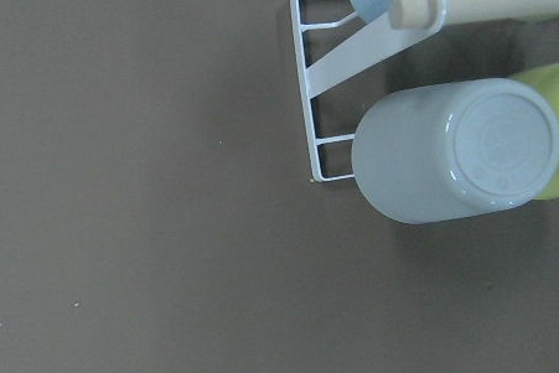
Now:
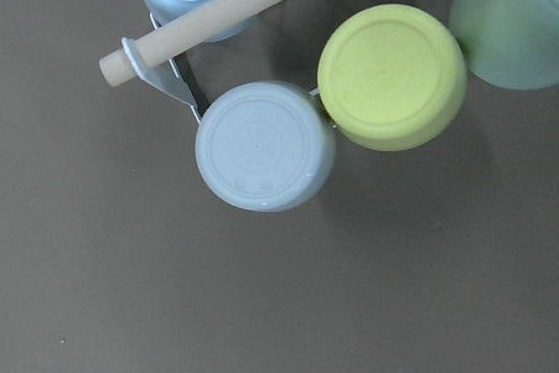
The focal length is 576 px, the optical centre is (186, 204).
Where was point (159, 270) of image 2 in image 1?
[212, 255]
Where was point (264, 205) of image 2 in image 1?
[490, 204]
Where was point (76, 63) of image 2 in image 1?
[195, 11]
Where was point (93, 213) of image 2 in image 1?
[160, 173]
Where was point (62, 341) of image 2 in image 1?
[76, 303]
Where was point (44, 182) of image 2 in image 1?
[116, 122]
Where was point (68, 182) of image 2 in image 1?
[144, 131]
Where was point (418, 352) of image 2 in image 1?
out of view
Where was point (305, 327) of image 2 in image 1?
[342, 353]
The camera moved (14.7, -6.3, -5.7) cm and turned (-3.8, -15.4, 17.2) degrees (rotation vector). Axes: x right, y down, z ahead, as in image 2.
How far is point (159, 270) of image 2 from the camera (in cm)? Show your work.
Match in image 1: (212, 255)
Lens distortion: small
Without the rotation = (212, 255) rotated by (3.8, 15.4, -17.2) degrees = (379, 184)
Disparity in x = 379 - 159 = 220 px
Pixels from centre = 379 - 186 = 193 px
Depth = (focal length × move right - pixels from centre × move ahead) / disparity = (576 × 14.7 - 193 × (-5.7)) / 220 = (8467.2 - (-1100.1)) / 220 = 9567.3 / 220 = 43.5 cm
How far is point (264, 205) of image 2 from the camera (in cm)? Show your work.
Match in image 1: (490, 204)
Lens distortion: small
Without the rotation = (490, 204) rotated by (3.8, 15.4, -17.2) degrees = (704, 26)
Disparity in x = 704 - 264 = 440 px
Pixels from centre = 704 - 186 = 518 px
Depth = (focal length × move right - pixels from centre × move ahead) / disparity = (576 × 14.7 - 518 × (-5.7)) / 440 = (8467.2 - (-2952.6)) / 440 = 11419.8 / 440 = 26.0 cm
